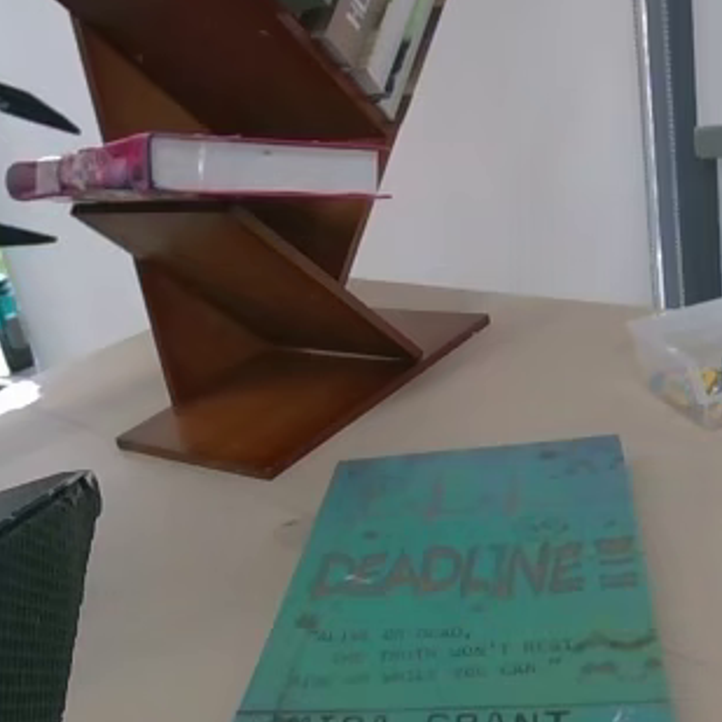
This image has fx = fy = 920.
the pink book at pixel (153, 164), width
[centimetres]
about 2.9 cm
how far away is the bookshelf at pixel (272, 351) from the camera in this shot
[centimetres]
about 75.3 cm
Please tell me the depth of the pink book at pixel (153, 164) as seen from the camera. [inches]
about 17.9 in
